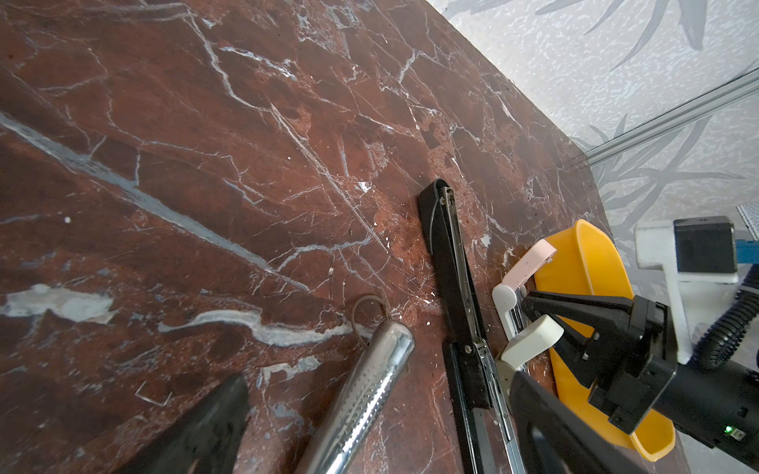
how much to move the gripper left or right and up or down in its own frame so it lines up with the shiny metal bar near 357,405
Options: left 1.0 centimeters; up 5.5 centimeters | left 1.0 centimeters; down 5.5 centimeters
left 1.0 centimeters; down 5.5 centimeters
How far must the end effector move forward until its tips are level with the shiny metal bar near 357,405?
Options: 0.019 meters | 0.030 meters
0.030 meters
